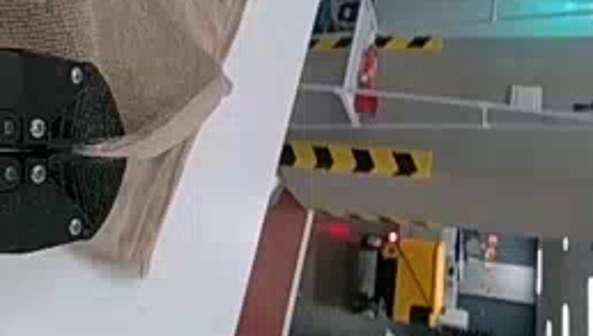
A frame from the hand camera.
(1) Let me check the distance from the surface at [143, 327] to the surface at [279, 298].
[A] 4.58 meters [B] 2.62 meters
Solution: B
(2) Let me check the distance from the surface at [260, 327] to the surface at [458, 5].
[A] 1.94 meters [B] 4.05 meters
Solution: A
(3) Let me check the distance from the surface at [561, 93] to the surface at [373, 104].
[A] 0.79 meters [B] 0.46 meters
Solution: A
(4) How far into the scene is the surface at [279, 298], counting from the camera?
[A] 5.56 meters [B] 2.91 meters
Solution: B
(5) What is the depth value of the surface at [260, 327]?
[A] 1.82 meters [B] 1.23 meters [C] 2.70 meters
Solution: C
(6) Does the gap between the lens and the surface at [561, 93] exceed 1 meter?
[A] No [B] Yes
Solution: B
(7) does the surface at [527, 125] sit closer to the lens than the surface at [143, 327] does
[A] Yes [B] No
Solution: B
